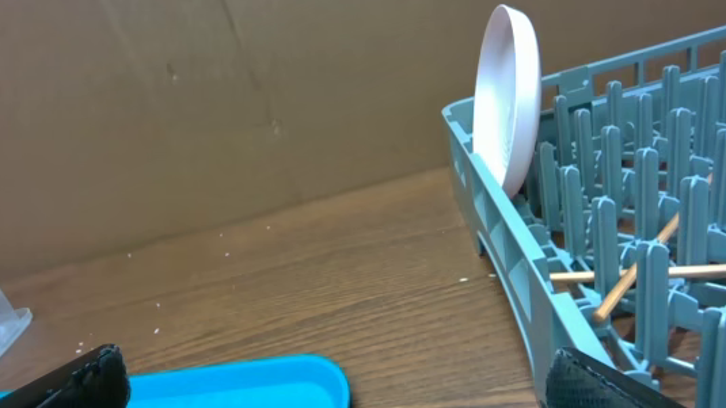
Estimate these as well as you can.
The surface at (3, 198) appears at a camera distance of 25.2 inches.
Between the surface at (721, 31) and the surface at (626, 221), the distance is 9.6 inches.
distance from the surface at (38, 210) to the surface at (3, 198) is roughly 2.1 inches
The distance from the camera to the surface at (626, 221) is 15.8 inches.
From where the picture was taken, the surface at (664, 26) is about 21.5 inches away.
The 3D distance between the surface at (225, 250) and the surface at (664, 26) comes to 24.1 inches.
